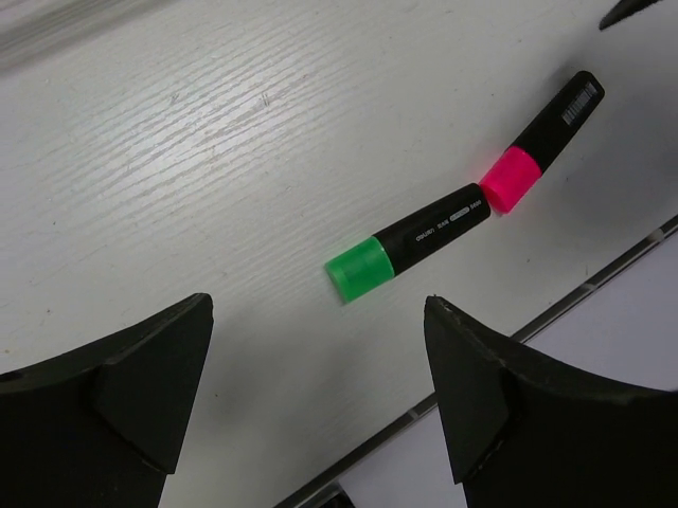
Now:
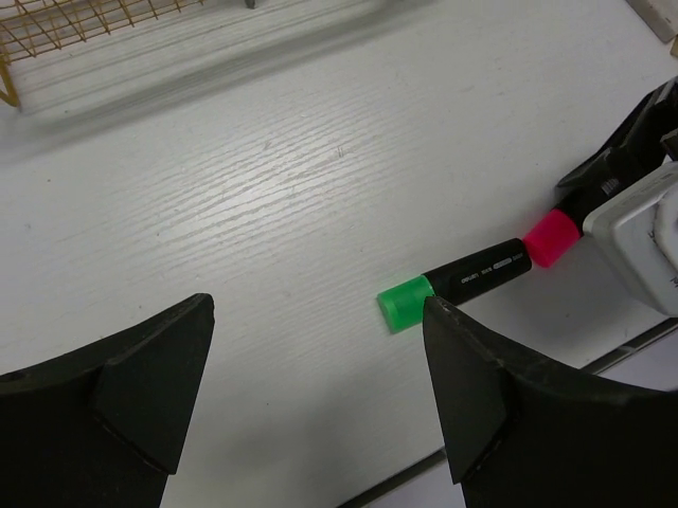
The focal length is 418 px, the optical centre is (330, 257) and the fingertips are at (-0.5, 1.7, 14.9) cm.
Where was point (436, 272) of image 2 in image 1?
[387, 231]
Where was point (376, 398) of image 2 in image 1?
[335, 372]
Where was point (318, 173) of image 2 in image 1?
[241, 127]
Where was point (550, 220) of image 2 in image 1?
[509, 160]
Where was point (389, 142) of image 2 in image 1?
[323, 82]
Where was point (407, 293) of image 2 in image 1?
[357, 259]
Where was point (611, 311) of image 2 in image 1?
[573, 250]
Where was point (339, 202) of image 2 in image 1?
[270, 161]
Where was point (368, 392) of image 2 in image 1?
[328, 366]
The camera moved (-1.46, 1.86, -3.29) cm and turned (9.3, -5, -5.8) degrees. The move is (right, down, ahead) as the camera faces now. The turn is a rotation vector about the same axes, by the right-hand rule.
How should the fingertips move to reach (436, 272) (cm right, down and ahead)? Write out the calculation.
Same point in image 1: (387, 231)
Lens distortion: small
Corrected for the turn = (387, 231) rotated by (-9.3, 5, 5.8) degrees = (424, 307)
Parallax in y = 307 - 272 = 35 px
Pixels from centre = 307 - 257 = 50 px
Depth = (focal length * move down - pixels from centre * move ahead) / parallax = (418 * 1.86 - 50 * (-3.29)) / 35 = (777.48 - (-164.5)) / 35 = 941.98 / 35 = 26.9 cm
Right of the camera = (x - centre x) * depth / focal length = (436 - 330) * 26.9 / 418 = 6.8 cm
Down from the camera = (y - centre y) * depth / focal length = (272 - 257) * 26.9 / 418 = 1.0 cm
From the fingertips = (right, down, depth) - fingertips = (6.8, 1.0, 26.9) - (-0.5, 1.7, 14.9) = (7.3, -0.7, 12.0) cm
Is that point where the fingertips would close? no
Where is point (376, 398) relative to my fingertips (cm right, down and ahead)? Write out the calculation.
Same point in image 1: (335, 372)
Lens distortion: small
Corrected for the turn = (335, 372) rotated by (-9.3, 5, 5.8) degrees = (357, 451)
Parallax in y = 451 - 398 = 53 px
Pixels from centre = 451 - 257 = 194 px
Depth = (focal length * move down - pixels from centre * move ahead) / parallax = (418 * 1.86 - 194 * (-3.29)) / 53 = (777.48 - (-638.26)) / 53 = 1415.74 / 53 = 26.7 cm
Right of the camera = (x - centre x) * depth / focal length = (376 - 330) * 26.7 / 418 = 2.9 cm
Down from the camera = (y - centre y) * depth / focal length = (398 - 257) * 26.7 / 418 = 9.0 cm
From the fingertips = (right, down, depth) - fingertips = (2.9, 9.0, 26.7) - (-0.5, 1.7, 14.9) = (3.4, 7.3, 11.8) cm
Is that point where the fingertips would close? no
